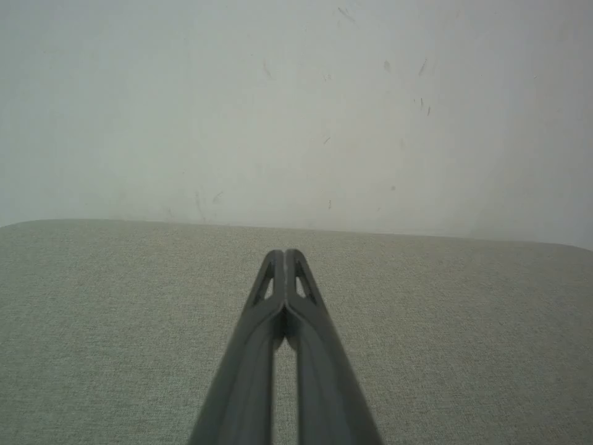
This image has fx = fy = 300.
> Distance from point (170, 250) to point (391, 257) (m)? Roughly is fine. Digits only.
0.29
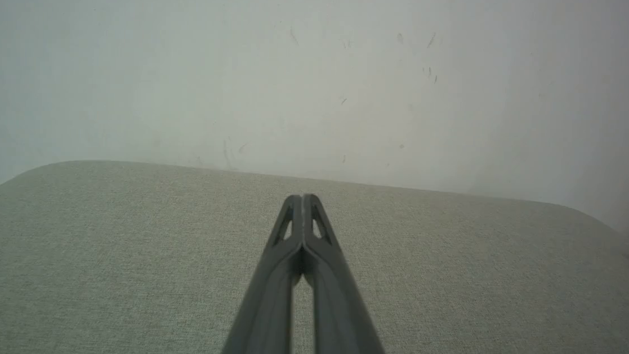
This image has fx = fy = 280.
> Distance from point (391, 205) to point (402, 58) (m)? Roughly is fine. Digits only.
0.31
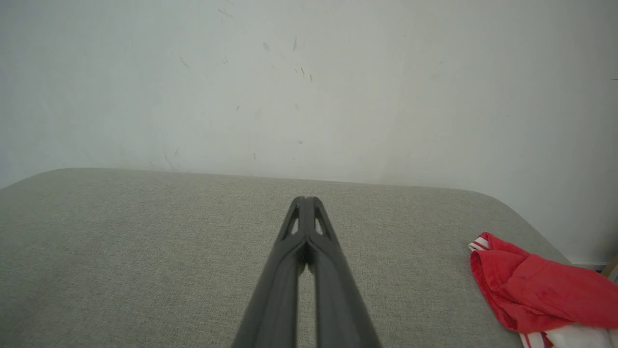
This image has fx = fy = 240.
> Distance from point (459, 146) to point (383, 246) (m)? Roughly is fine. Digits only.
0.40
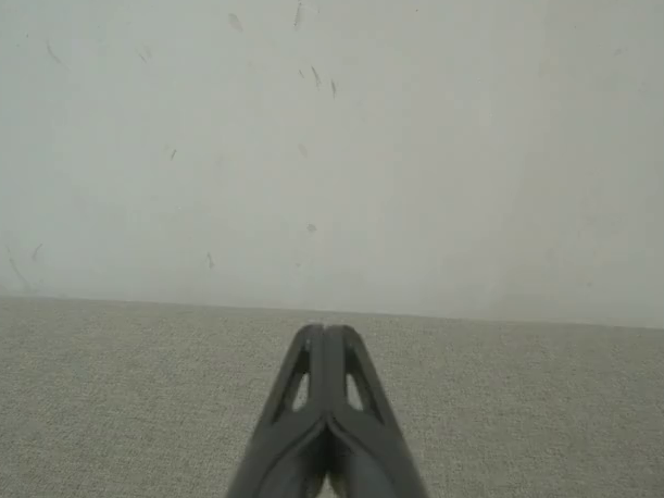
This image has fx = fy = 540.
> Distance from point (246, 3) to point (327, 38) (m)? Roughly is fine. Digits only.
0.09
